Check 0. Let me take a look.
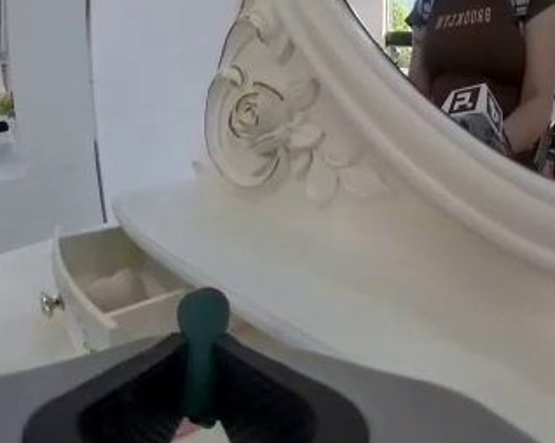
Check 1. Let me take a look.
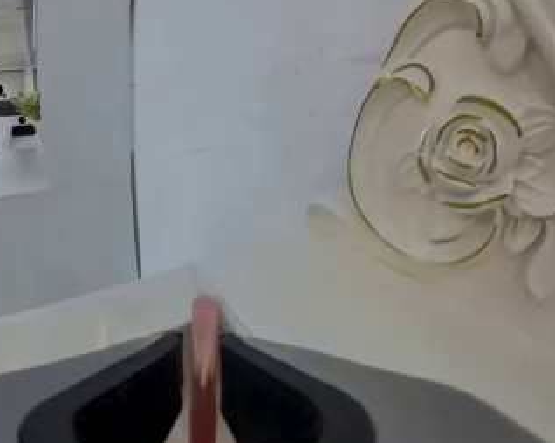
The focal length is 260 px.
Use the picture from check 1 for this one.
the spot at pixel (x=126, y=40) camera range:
51.8 cm.
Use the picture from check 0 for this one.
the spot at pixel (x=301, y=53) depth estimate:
20.8 cm.
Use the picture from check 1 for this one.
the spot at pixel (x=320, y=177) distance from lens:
29.3 cm.
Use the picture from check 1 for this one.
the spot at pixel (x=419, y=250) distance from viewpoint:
18.7 cm.
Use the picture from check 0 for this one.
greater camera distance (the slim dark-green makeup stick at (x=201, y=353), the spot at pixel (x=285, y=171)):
The spot at pixel (x=285, y=171).
